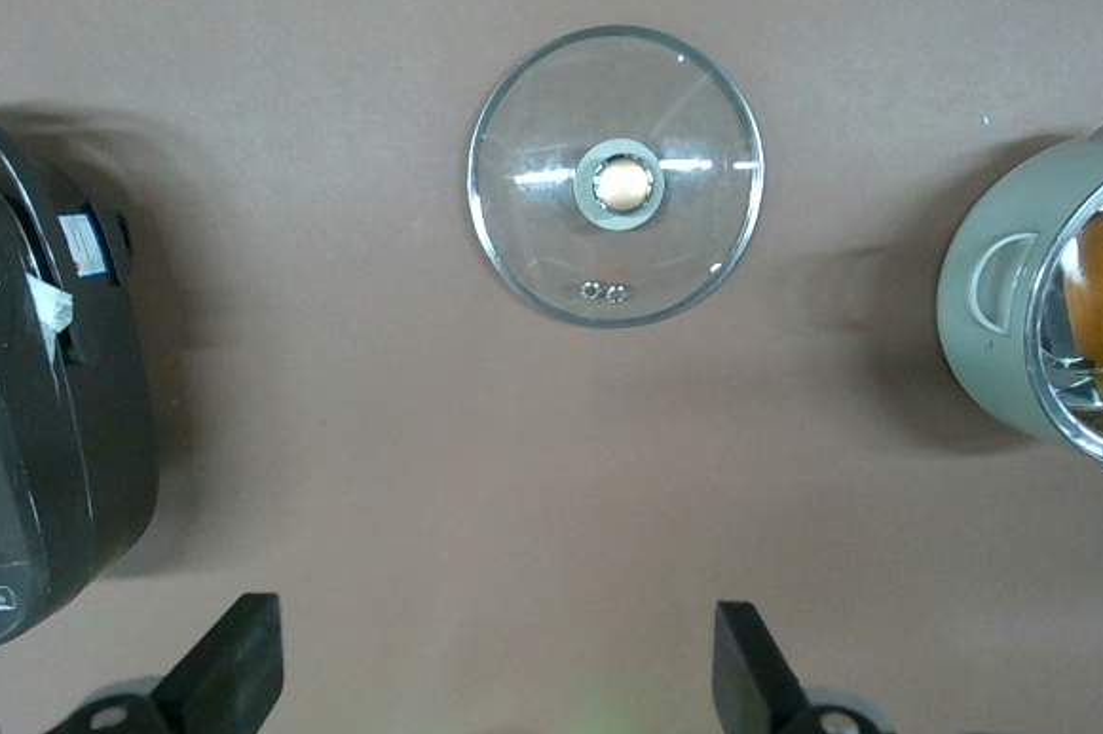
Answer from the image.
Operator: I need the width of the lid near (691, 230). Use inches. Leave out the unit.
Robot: 9.5
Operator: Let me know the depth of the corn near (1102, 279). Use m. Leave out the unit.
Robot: 0.527
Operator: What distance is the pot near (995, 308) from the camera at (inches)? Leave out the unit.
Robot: 20.5
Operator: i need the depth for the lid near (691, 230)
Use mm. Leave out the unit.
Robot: 615
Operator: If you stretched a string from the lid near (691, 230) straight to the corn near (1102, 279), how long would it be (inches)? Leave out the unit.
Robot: 11.7
